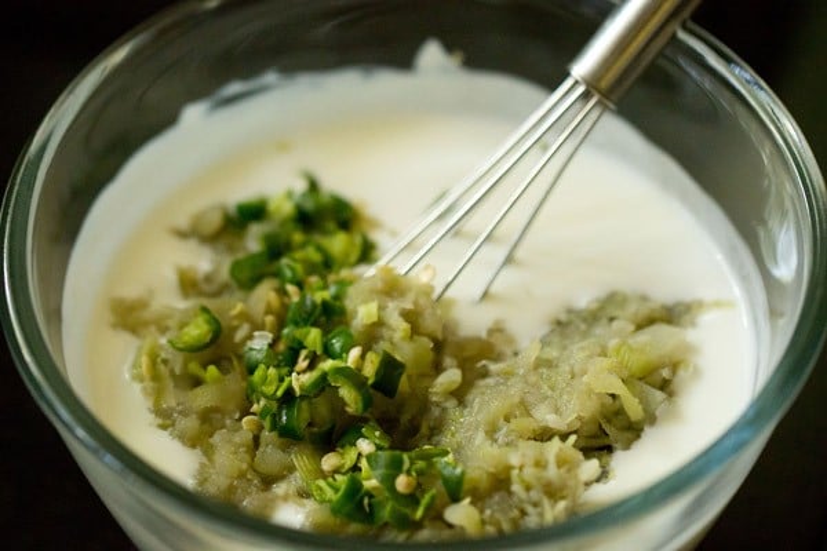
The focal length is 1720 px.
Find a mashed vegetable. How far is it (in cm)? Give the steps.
Location: (385, 382)
Edge pixels: (116, 324), (649, 423)
Apparent size = √((649 − 116)² + (423 − 324)²) = 542 px
Physical size ≈ 9.8 cm
Depth = focal length × physical size ÷ apparent size = 1720 × 9.8 ÷ 542 = 31.1 cm
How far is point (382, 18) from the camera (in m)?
0.39
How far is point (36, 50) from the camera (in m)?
0.42
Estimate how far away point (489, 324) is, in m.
0.33
